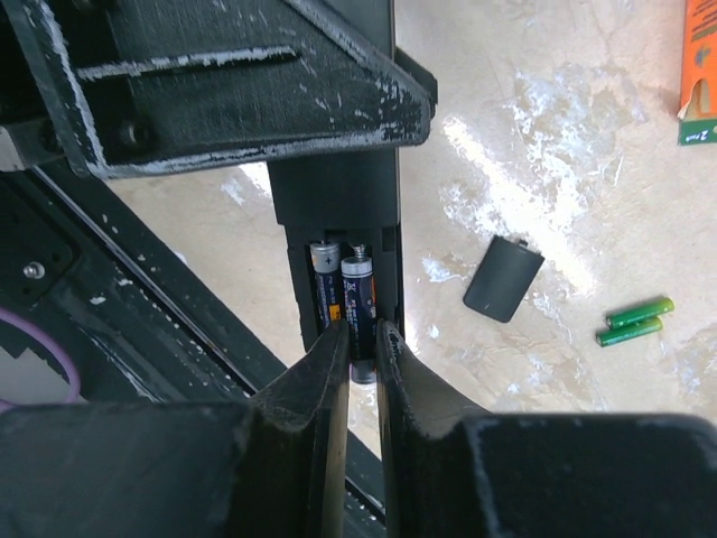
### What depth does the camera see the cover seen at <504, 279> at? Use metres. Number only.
0.314

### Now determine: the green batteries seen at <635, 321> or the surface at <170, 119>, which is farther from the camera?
green batteries seen at <635, 321>

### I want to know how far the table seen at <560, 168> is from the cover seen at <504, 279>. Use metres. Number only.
0.084

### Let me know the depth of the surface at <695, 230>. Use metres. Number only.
0.300

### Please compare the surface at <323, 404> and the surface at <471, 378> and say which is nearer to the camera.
surface at <323, 404>

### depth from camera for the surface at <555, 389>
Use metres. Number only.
0.336

